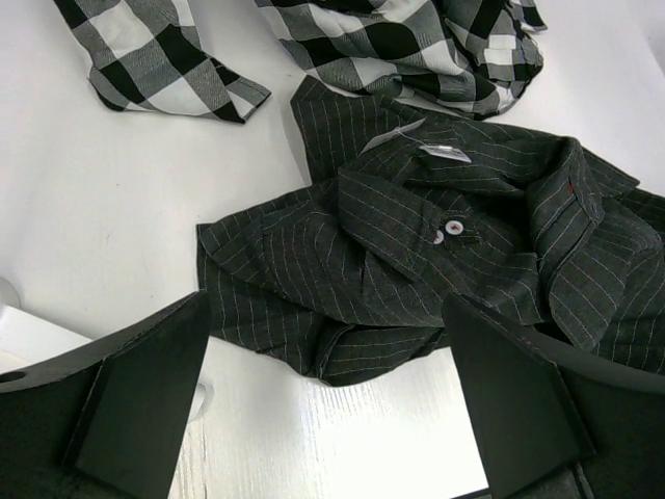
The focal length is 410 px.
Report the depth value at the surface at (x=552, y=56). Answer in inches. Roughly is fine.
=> 21
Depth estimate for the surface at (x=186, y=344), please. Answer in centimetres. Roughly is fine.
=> 12
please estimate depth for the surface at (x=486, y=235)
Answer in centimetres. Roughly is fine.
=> 29
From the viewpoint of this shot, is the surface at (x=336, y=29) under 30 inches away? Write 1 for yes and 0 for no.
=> 1
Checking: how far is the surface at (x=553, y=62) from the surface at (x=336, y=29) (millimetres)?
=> 326
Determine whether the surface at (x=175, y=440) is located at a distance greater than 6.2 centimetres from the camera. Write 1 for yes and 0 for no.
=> 1
